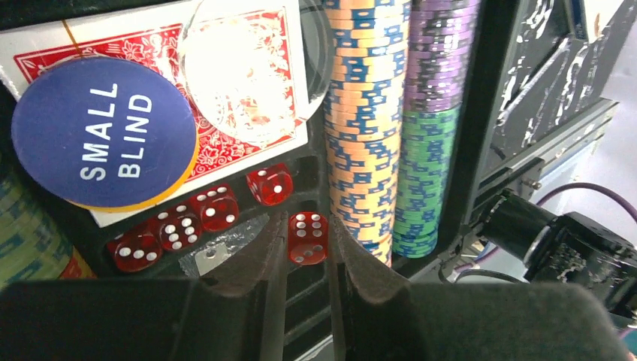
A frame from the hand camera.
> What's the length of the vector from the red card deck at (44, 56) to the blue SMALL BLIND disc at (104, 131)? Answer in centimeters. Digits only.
2.3
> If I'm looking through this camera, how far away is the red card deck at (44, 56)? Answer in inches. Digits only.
3.4
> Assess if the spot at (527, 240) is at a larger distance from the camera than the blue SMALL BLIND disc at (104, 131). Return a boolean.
True
